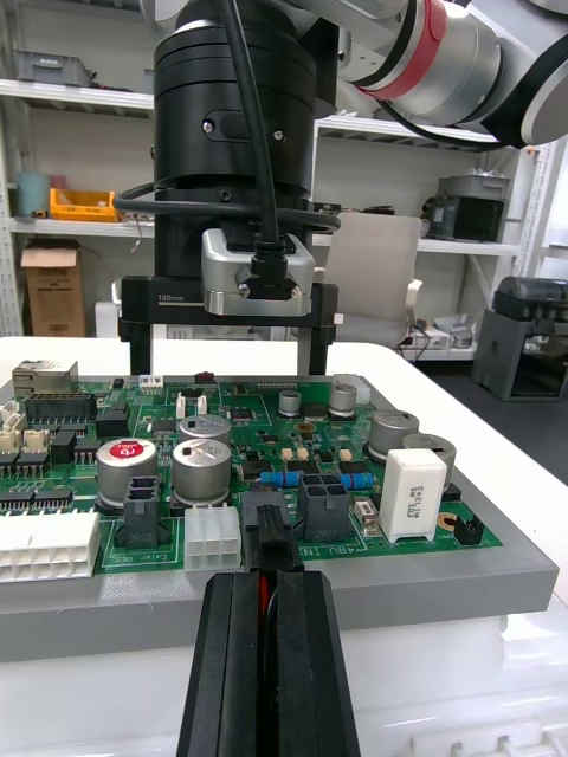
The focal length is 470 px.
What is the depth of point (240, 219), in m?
0.225
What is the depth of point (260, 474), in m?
0.164
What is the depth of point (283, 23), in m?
0.240
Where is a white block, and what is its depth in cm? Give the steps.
Pixel: (413, 490)
Opposite edges: (406, 536), (419, 449)
Span in pixels = √((419 - 406)² + (536 - 449)²) = 88 px
True span ≈ 2.6 cm
Distance = focal length × true span / span in pixels = 470 × 2.6 / 88 = 13.9 cm
